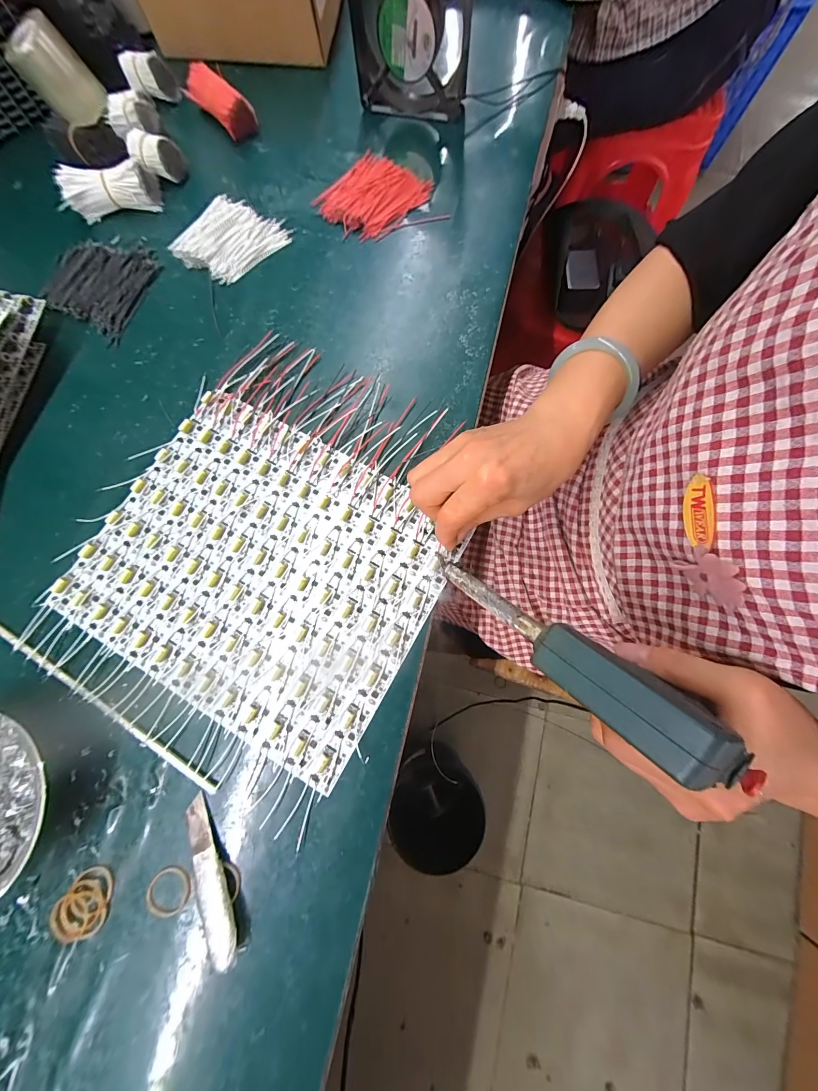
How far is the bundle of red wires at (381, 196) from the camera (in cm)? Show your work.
Opposite edges: (345, 233), (412, 171)
Actual size ≈ 10.0 cm
Apparent size = √((412 - 345)² + (233 - 171)²) = 91 px
Focal length ≈ 350 px
Depth = focal length × actual size / apparent size = 350 × 10.0 / 91 = 38.5 cm
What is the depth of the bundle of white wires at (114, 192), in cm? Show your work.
Opposite edges: (60, 197), (159, 187)
Actual size ≈ 10.9 cm
Apparent size = √((159 - 60)² + (197 - 187)²) = 100 px
Depth = focal length × actual size / apparent size = 350 × 10.9 / 100 = 38.1 cm
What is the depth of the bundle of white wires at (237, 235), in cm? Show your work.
Opposite edges: (249, 205), (188, 269)
Actual size ≈ 9.5 cm
Apparent size = √((249 - 188)² + (269 - 205)²) = 88 px
Depth = focal length × actual size / apparent size = 350 × 9.5 / 88 = 37.8 cm
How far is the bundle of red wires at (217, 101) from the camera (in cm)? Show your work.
Opposite edges: (188, 67), (257, 133)
Actual size ≈ 11.1 cm
Apparent size = √((257 - 188)² + (133 - 67)²) = 95 px
Depth = focal length × actual size / apparent size = 350 × 11.1 / 95 = 40.9 cm
